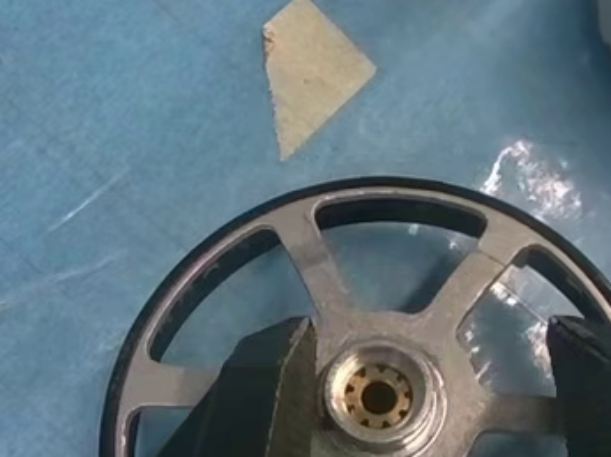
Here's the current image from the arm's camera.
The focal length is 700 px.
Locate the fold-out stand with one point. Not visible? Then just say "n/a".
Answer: n/a
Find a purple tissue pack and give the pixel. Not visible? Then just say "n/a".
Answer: n/a
How far into the scene is the spot at pixel [147, 159], counting from the camera, in metres? Just the number.
Answer: 0.137
From this vantage point, how far off is the spot at pixel [331, 438], in metres? Just the number.
Answer: 0.102
Verify: the spot at pixel [301, 353] has smaller depth from the camera than the spoked rotor at [401, 249]. Not visible? Then just say "n/a".
Answer: Yes.
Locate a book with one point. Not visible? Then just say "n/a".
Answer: n/a
